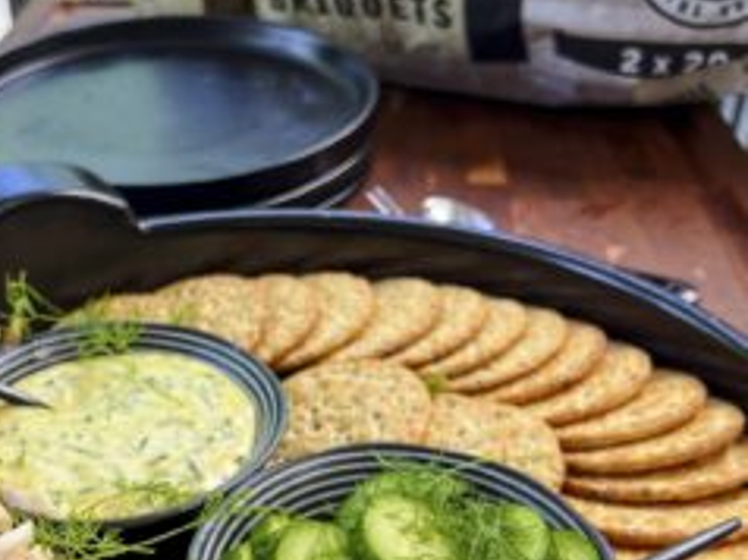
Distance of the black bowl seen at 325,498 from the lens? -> 22.3 inches
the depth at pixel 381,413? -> 24.1 inches
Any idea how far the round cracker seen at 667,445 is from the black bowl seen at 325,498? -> 4.5 inches
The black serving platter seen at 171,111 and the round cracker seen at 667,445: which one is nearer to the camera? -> the round cracker
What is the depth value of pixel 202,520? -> 21.5 inches
